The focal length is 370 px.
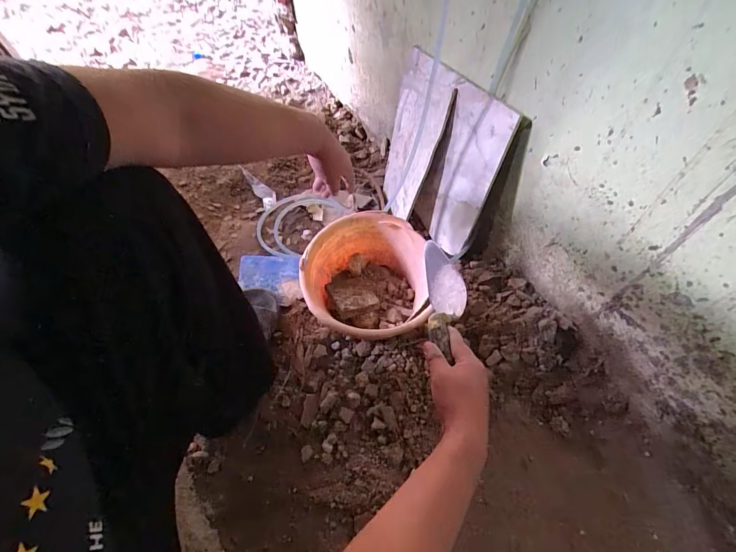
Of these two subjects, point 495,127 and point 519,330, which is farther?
point 519,330

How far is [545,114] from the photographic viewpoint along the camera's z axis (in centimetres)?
57.6

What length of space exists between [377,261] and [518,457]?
46.8 centimetres

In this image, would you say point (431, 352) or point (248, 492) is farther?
point (248, 492)

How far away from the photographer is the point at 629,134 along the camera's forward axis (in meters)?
0.475

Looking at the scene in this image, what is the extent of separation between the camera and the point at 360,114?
116.9 centimetres

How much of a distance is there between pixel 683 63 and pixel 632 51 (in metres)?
0.057

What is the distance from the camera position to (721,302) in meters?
0.474

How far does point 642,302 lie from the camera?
577 millimetres

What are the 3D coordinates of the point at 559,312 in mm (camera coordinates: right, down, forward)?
(388, 75, 756)

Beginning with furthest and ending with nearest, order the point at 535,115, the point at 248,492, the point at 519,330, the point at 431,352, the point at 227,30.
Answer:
the point at 227,30, the point at 519,330, the point at 248,492, the point at 535,115, the point at 431,352

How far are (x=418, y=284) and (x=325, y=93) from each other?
813mm

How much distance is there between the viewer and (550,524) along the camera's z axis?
0.636m

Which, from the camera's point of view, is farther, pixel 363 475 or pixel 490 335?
pixel 490 335

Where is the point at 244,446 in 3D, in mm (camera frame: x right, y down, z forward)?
(-230, 317, 695)

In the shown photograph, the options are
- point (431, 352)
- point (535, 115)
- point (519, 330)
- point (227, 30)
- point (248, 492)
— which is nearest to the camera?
point (431, 352)

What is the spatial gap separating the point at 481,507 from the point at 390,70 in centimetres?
94.6

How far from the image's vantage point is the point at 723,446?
575mm

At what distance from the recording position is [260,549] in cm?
62.4

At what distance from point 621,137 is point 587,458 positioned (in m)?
0.552

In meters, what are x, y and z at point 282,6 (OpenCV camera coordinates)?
(-0.268, -0.844, 1.169)

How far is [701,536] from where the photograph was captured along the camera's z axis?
25.09 inches

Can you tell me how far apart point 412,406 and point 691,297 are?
1.540ft
